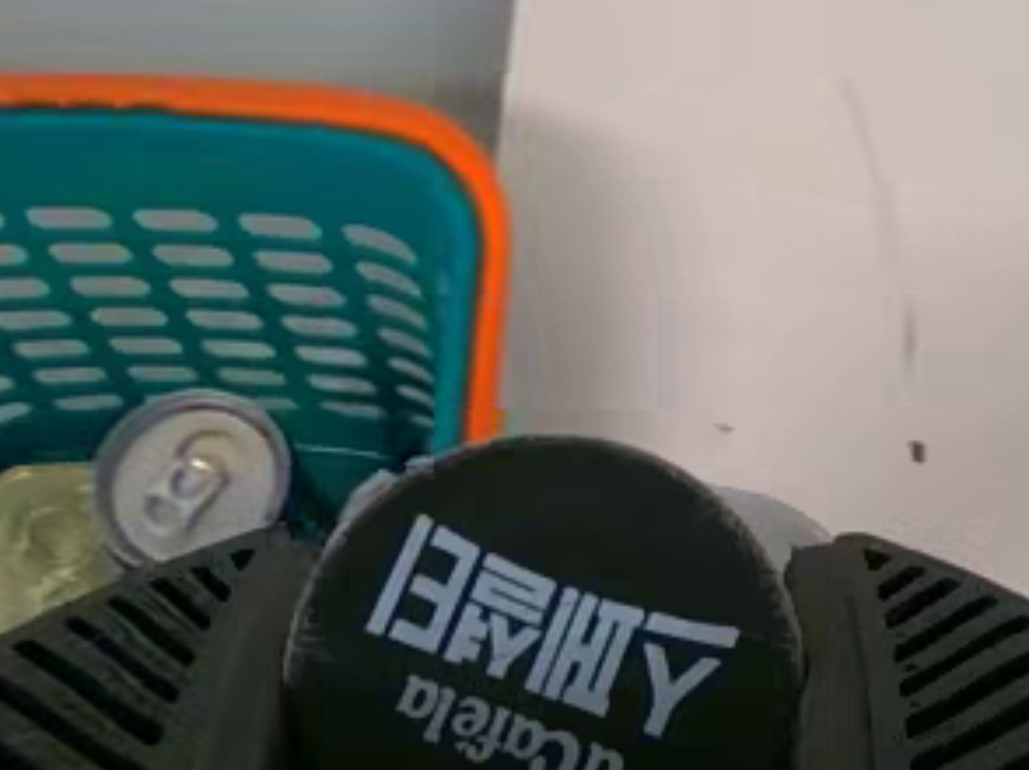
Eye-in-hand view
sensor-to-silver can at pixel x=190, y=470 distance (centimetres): 37
